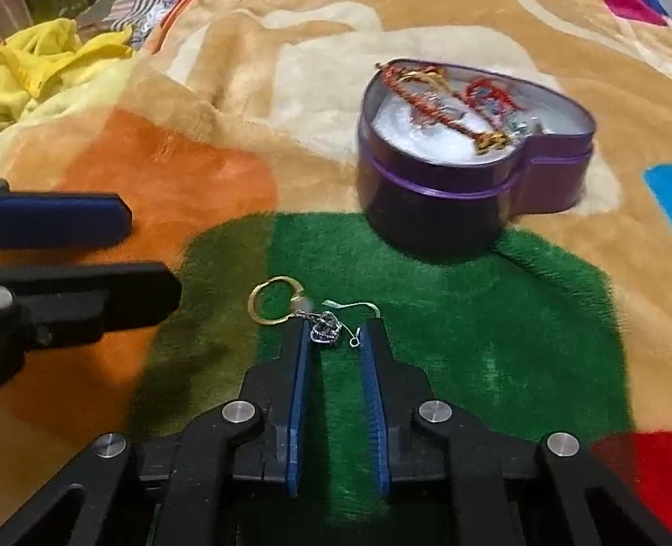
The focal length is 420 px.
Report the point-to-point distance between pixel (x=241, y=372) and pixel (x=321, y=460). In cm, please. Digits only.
3.7

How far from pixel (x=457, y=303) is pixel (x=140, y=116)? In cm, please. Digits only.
16.6

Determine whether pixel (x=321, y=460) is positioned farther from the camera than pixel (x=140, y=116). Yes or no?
no

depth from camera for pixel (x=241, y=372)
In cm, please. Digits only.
12.3

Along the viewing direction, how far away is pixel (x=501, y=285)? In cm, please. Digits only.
13.2

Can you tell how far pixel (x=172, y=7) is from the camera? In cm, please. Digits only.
53.2

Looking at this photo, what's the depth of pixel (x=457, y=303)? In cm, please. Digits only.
13.0

